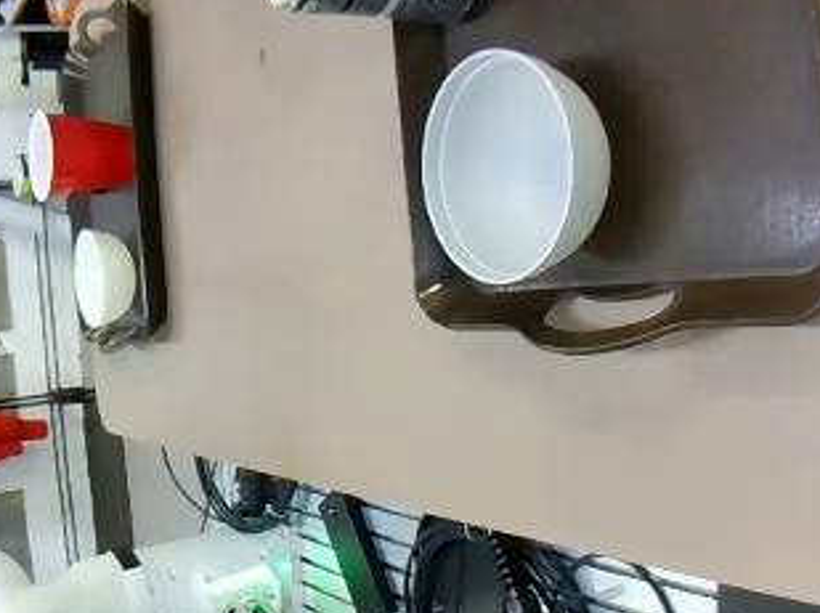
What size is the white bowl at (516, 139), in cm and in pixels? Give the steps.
Physical size: about 11.2 cm
Edges: (516, 54), (516, 282)
Apparent size = 282 - 54 = 228 px
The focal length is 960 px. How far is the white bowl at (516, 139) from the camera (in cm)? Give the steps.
Depth = focal length * physical size / apparent size = 960 * 11.2 / 228 = 47.2 cm
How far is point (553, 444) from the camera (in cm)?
52.3
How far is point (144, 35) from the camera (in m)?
0.975
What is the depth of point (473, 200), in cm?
49.6
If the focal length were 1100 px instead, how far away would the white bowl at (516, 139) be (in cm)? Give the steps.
Depth = focal length * physical size / apparent size = 1100 * 11.2 / 228 = 54.0 cm
